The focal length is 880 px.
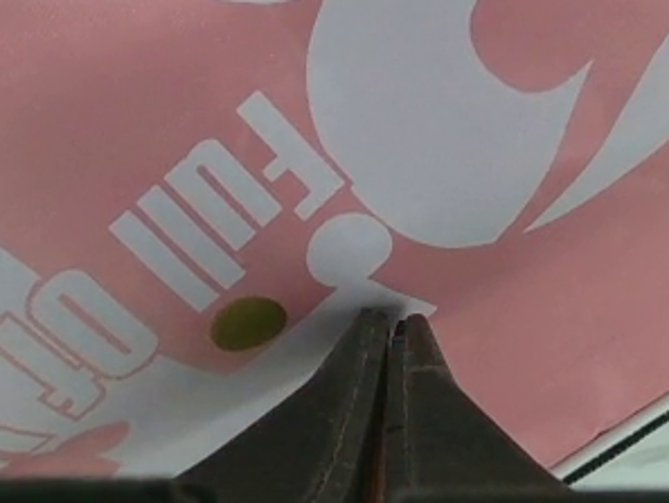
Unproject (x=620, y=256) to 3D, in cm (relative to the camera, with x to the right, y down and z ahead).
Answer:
(5.5, 0.1, 16.4)

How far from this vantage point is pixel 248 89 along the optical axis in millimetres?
134

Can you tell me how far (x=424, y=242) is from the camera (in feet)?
0.50

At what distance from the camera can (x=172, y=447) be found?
0.553 feet

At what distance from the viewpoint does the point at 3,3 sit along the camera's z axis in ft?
0.42

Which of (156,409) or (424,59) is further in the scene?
(156,409)

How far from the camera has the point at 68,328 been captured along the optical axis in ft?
0.50

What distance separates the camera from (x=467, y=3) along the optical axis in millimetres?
132

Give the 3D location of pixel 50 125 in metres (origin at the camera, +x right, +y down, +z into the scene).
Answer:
(-0.042, -0.019, 0.136)

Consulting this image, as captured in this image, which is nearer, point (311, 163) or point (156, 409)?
point (311, 163)

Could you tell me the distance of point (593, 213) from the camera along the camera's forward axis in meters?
0.16

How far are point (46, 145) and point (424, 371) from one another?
0.07 meters

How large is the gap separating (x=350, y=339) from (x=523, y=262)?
0.146 ft

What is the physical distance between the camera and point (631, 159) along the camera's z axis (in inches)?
5.91

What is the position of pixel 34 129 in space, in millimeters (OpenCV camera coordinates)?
(-44, -18, 136)

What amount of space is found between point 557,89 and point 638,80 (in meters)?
0.01

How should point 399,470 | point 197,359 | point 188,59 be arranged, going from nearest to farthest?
point 399,470 → point 188,59 → point 197,359

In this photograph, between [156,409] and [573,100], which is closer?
[573,100]

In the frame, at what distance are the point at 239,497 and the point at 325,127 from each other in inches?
2.93

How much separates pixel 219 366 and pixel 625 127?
0.08 metres

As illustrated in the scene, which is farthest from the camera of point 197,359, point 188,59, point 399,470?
point 197,359

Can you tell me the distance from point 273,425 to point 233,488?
19mm

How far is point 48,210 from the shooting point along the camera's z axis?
5.63 inches
